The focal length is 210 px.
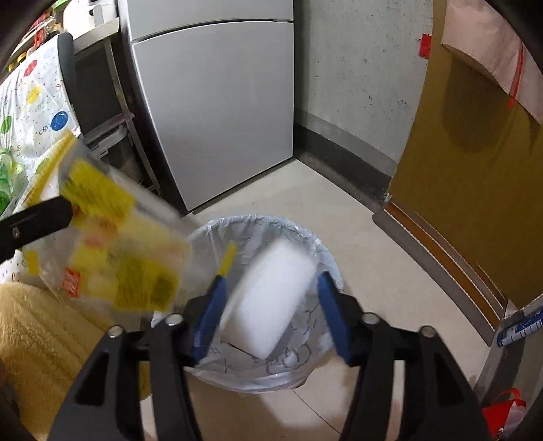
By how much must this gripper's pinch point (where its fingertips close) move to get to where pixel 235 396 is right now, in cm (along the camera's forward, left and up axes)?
(24.7, 8.8, -36.6)

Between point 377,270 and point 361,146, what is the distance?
0.445m

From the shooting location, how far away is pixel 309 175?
0.843 meters

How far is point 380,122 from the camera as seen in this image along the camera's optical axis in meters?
0.555

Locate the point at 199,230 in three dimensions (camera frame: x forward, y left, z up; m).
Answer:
(0.324, 0.116, -0.003)

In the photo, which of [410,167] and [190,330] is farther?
[410,167]

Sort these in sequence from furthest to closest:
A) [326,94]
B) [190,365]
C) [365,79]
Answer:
[326,94] > [365,79] > [190,365]

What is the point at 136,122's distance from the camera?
0.514 metres

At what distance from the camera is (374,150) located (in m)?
0.644

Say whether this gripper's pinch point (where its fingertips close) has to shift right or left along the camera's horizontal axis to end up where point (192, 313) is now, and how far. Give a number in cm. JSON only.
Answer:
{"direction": "left", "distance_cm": 3.5}

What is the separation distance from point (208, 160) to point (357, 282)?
1.931 feet

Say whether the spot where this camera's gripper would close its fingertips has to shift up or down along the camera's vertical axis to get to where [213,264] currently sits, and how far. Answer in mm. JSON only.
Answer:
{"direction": "down", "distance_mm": 29}

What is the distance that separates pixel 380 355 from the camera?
0.172 feet

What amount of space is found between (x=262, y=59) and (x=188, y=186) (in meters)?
0.474

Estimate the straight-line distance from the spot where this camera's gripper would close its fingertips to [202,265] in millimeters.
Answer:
253

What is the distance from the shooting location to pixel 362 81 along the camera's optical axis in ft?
1.655

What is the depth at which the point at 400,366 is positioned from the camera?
0.378m

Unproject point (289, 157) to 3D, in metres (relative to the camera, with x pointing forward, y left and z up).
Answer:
(0.874, -0.082, 0.310)

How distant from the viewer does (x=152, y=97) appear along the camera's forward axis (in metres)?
0.376

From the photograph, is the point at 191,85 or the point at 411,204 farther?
the point at 411,204

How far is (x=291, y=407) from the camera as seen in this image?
35.4cm

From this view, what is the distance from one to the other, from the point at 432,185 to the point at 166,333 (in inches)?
26.77

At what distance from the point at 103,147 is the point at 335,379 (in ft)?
3.105

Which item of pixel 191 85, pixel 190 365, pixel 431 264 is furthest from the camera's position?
pixel 431 264

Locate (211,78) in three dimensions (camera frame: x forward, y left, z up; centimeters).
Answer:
(44.2, 16.0, 40.5)

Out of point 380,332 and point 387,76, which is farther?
point 387,76

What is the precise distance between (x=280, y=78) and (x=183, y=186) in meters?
0.485
